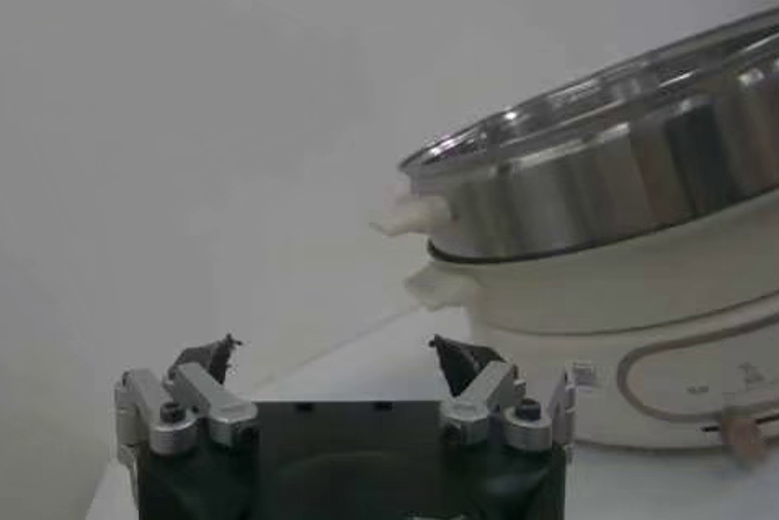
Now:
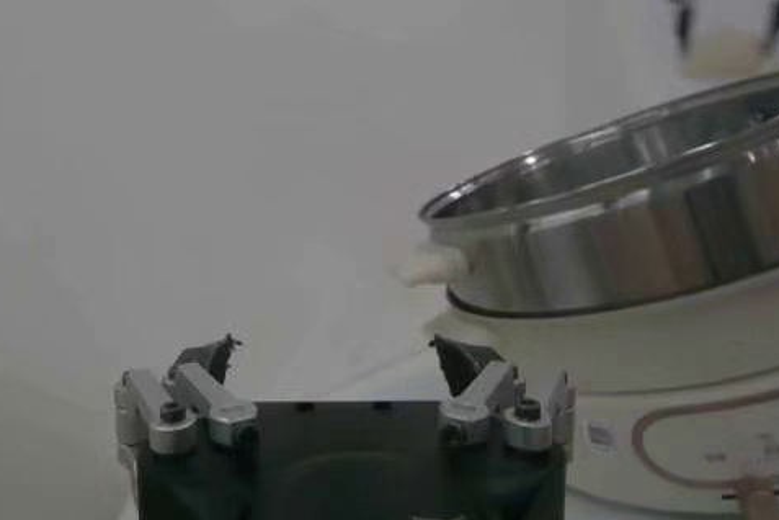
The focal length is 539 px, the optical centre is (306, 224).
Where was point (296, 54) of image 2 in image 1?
[268, 18]
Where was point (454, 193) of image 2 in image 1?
[434, 149]
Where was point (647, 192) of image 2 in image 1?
[627, 125]
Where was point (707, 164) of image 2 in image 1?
[685, 95]
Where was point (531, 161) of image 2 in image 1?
[511, 116]
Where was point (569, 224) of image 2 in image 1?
[549, 162]
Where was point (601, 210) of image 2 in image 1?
[582, 146]
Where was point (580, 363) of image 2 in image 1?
[562, 306]
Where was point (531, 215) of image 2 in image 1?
[512, 154]
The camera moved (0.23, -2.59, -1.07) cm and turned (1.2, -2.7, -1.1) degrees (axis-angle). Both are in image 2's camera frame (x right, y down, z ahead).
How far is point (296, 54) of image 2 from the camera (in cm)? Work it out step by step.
Match in image 1: (268, 18)
Lens distortion: small
Without the rotation = (268, 18) rotated by (-1.2, 2.7, 1.1) degrees = (297, 31)
Shift in y = 31 - 54 = -23 px
Pixels from centre = 31 - 224 = -193 px
Depth = (focal length * move down - pixels from centre * move ahead) / shift = (539 * (-2.59) - (-193) * (-1.07)) / (-23) = (-1396.01 - 206.51) / (-23) = -1602.52 / (-23) = 69.7 cm
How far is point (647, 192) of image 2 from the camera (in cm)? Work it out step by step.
Match in image 1: (627, 125)
Lens distortion: small
Without the rotation = (627, 125) rotated by (-1.2, 2.7, 1.1) degrees = (663, 140)
Shift in y = 140 - 192 = -52 px
Pixels from centre = 140 - 224 = -84 px
Depth = (focal length * move down - pixels from centre * move ahead) / shift = (539 * (-2.59) - (-84) * (-1.07)) / (-52) = (-1396.01 - 89.88) / (-52) = -1485.89 / (-52) = 28.6 cm
